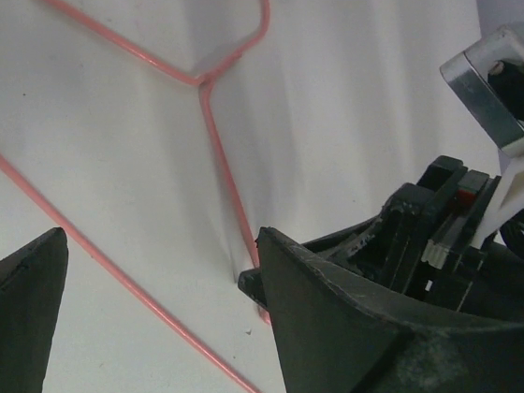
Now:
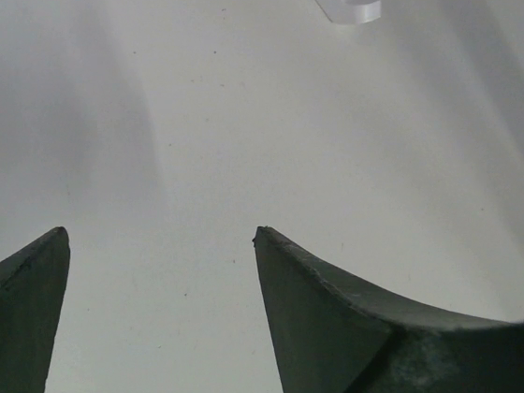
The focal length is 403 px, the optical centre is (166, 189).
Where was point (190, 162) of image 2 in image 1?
[51, 122]
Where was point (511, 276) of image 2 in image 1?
hidden
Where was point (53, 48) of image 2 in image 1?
out of view
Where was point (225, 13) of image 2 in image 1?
out of view
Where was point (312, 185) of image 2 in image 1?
[198, 165]
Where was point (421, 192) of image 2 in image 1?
[305, 180]
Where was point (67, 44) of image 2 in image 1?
out of view
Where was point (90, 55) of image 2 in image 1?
out of view
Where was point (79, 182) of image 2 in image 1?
out of view
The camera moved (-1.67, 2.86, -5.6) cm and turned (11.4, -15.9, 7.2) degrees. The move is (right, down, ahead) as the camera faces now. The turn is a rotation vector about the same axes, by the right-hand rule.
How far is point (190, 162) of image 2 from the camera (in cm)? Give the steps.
Match in image 1: (51, 122)
Lens distortion: small
With the camera's turn undone = (51, 122) rotated by (-11.4, 15.9, -7.2) degrees = (164, 211)
Shift in y = 211 - 162 = 49 px
Pixels from centre = 211 - 189 = 22 px
Depth = (focal length * move down - pixels from centre * move ahead) / shift = (403 * 2.86 - 22 * (-5.6)) / 49 = (1152.58 - (-123.2)) / 49 = 1275.78 / 49 = 26.0 cm
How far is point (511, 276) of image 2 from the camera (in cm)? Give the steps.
Match in image 1: hidden, so can't triangulate
Depth by eye ~ 31.4 cm
